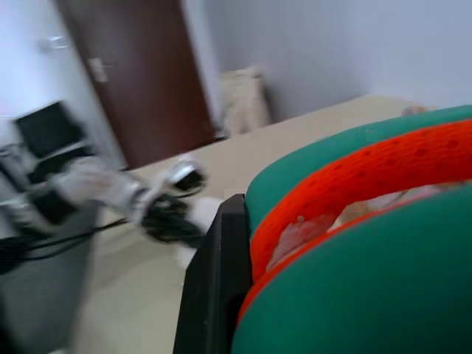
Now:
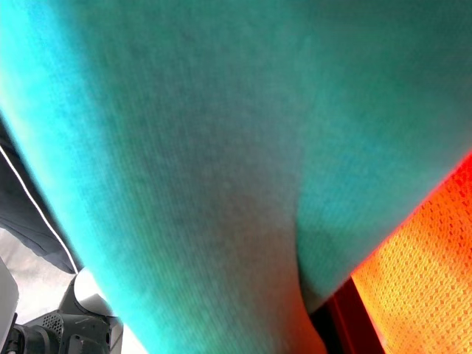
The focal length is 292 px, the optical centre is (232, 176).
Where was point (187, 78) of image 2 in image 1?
out of view
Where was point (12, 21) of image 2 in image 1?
out of view
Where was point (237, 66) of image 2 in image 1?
out of view
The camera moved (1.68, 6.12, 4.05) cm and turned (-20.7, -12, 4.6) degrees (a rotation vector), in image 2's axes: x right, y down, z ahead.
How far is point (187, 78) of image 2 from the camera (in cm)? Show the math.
Match in image 1: out of view, so can't triangulate
Depth by eye ≈ 4.7 cm
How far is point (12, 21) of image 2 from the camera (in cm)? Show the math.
Match in image 1: out of view, so can't triangulate
Depth by eye ≈ 4.3 cm
